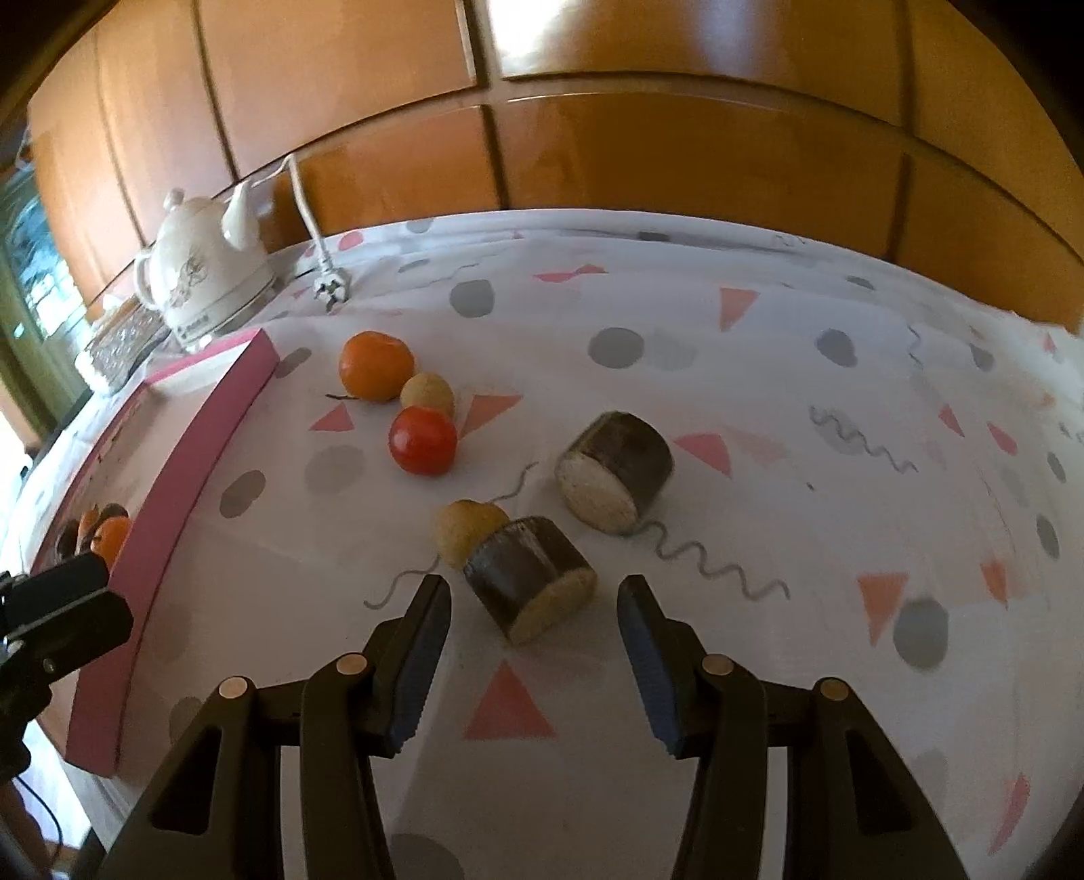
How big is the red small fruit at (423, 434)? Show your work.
Actual span ≈ 2.7 cm
Opposite edges: (416, 474), (429, 409)
Span in the image = √((429 - 416)² + (474 - 409)²) = 66 px
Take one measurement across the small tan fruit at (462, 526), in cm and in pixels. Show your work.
Actual span ≈ 2.3 cm
Opposite edges: (438, 551), (487, 503)
Span in the image = √((487 - 438)² + (551 - 503)²) = 69 px
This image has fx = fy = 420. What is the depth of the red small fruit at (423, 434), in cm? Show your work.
Depth = focal length × actual span / span in the image = 420 × 2.7 / 66 = 17.2 cm
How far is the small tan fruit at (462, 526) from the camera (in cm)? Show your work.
Depth = focal length × actual span / span in the image = 420 × 2.3 / 69 = 14.0 cm
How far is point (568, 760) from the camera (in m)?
0.096
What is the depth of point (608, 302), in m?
0.227
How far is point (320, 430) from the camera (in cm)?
19.9
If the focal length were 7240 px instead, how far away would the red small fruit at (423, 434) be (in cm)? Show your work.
Depth = focal length × actual span / span in the image = 7240 × 2.7 / 66 = 296.2 cm
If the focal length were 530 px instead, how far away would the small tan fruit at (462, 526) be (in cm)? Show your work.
Depth = focal length × actual span / span in the image = 530 × 2.3 / 69 = 17.7 cm
